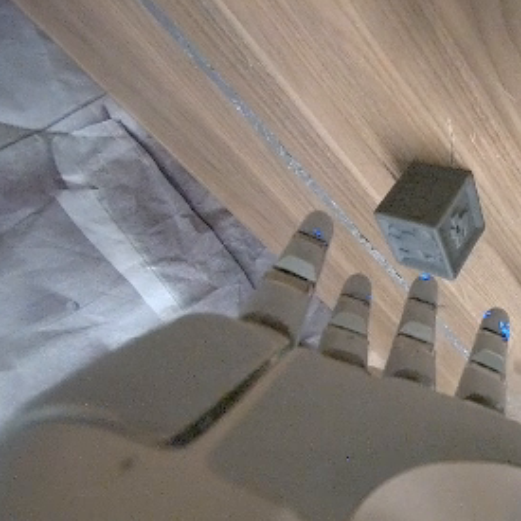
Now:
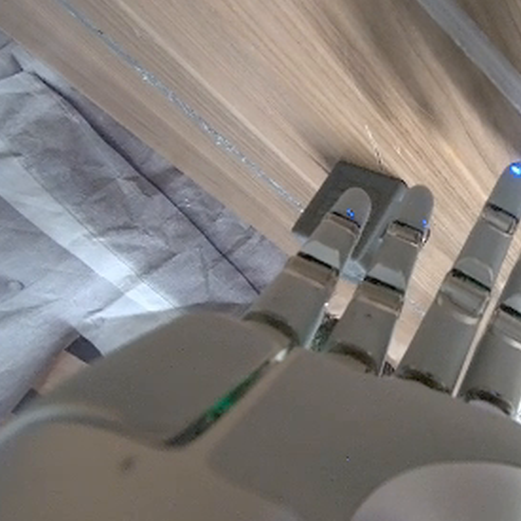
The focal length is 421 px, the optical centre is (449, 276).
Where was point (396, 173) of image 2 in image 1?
[466, 164]
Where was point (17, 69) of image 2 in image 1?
[106, 117]
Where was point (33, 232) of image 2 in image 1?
[96, 256]
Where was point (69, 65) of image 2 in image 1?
[157, 110]
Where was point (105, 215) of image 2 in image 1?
[159, 246]
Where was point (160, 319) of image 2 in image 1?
hidden
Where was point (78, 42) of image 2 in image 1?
[181, 84]
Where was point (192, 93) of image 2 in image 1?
[281, 117]
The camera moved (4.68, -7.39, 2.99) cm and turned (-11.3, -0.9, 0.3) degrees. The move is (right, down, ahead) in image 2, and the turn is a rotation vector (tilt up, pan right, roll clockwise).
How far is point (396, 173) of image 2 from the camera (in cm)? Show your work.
Same point in image 1: (466, 164)
Lens distortion: small, but non-square pixels can throw off triangulation
Depth by eye ≈ 24.7 cm
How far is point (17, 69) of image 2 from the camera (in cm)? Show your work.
Same point in image 1: (106, 117)
Lens distortion: small, but non-square pixels can throw off triangulation
Depth by eye ≈ 46.1 cm
